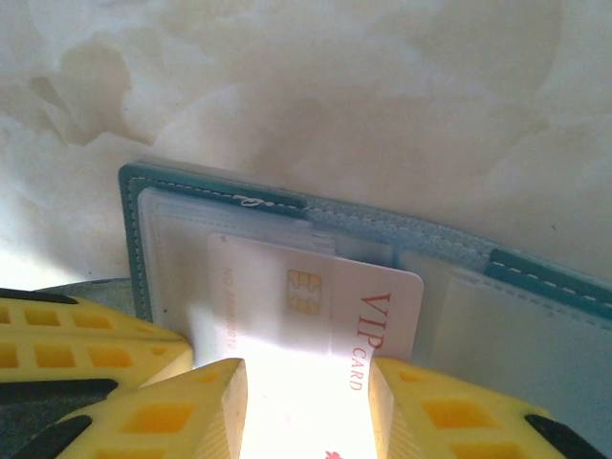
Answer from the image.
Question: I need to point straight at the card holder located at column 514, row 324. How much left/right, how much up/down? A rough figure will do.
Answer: 45 millimeters right / 19 millimeters up

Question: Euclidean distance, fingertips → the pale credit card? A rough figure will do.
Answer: about 15 millimeters

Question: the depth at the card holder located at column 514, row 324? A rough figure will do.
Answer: about 81 millimeters

